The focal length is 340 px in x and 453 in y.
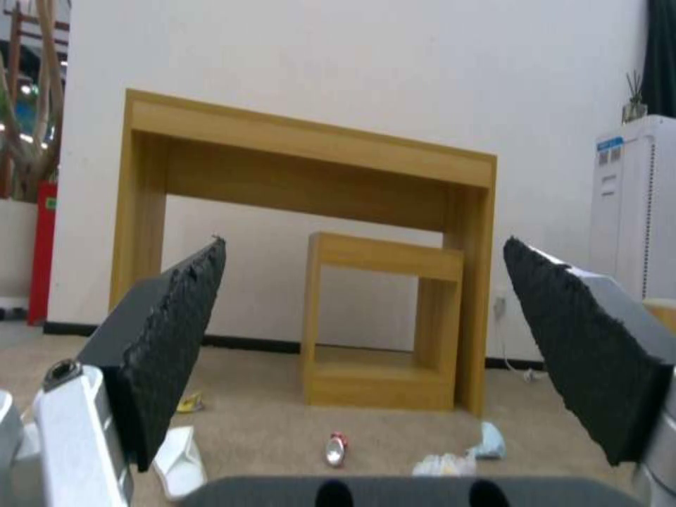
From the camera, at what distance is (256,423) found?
104.9 centimetres

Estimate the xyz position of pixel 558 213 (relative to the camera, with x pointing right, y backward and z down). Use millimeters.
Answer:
(1372, -2076, -192)

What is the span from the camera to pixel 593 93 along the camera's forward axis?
83.48 inches

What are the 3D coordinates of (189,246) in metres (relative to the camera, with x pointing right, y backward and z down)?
(-0.767, -1.746, -0.034)

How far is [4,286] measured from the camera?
1.75 metres

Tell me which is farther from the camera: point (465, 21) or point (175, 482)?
point (465, 21)

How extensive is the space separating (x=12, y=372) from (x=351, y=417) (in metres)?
1.20

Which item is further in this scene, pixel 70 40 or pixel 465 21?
pixel 465 21

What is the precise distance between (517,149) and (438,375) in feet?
4.20

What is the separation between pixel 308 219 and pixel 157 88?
916mm

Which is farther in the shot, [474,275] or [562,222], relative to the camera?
[562,222]

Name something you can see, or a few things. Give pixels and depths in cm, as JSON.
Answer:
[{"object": "can", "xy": [337, 448], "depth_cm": 88.5}, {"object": "stool", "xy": [384, 324], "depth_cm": 189.0}]

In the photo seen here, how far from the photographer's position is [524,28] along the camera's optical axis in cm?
203.3

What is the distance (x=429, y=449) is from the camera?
1.02 m

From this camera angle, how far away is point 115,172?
1678mm

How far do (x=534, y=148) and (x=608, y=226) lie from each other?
58.8 cm

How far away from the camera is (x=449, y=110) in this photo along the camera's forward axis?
1.96 m

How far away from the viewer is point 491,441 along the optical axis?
1.00 m
